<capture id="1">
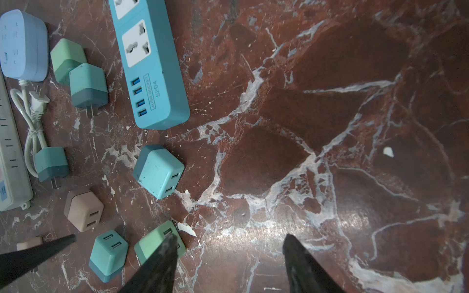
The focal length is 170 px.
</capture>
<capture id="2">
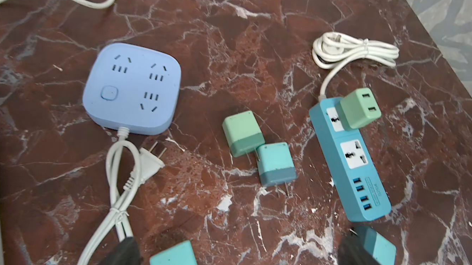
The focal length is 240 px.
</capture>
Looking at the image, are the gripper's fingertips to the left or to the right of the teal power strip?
left

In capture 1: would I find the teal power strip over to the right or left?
left

